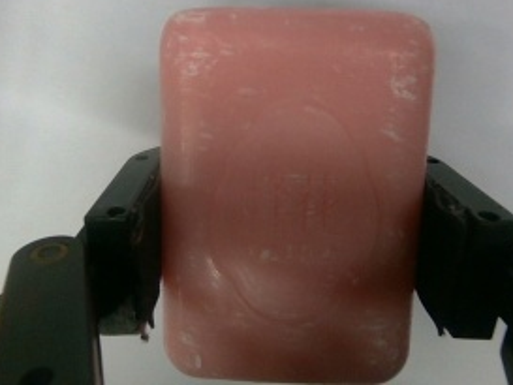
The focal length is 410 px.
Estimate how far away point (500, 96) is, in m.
0.132
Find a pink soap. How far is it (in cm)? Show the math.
Pixel: (294, 188)
Edges: (163, 192), (422, 198)
Apparent size = √((422 − 163)² + (198 − 192)²) = 259 px
True size ≈ 4.6 cm
Distance from the camera = focal length × true size ÷ apparent size = 410 × 4.6 ÷ 259 = 7.3 cm
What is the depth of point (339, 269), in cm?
7.1
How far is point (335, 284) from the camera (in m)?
0.071
